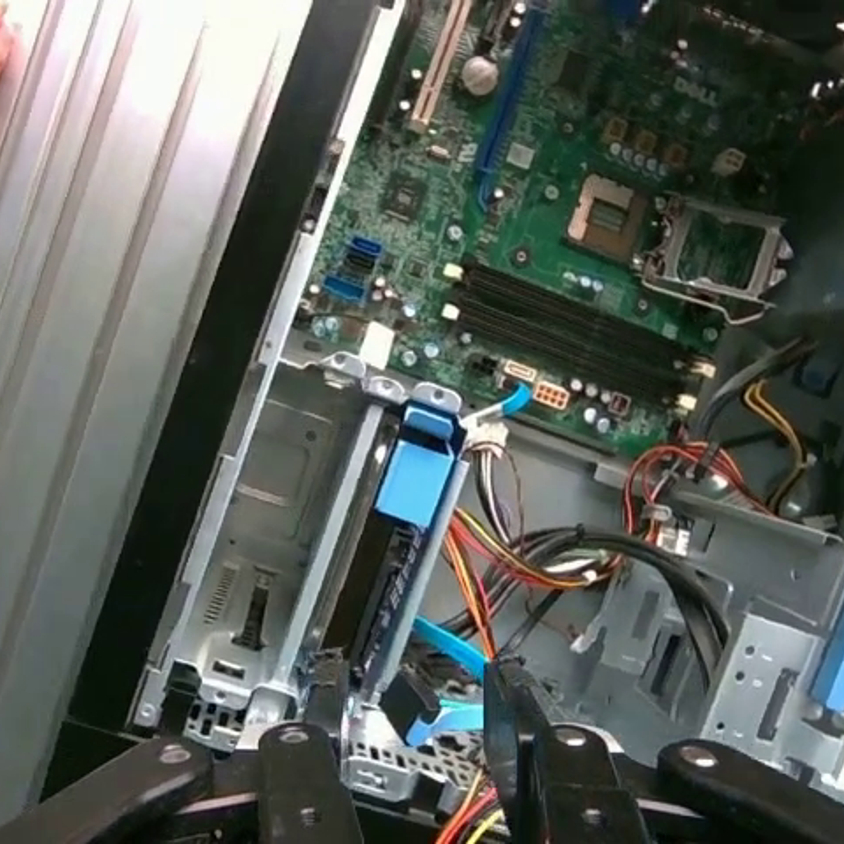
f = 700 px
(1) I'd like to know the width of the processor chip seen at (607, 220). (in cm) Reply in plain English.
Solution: A gripper closing on the processor chip seen at (607, 220) needs an opening of about 3.9cm.
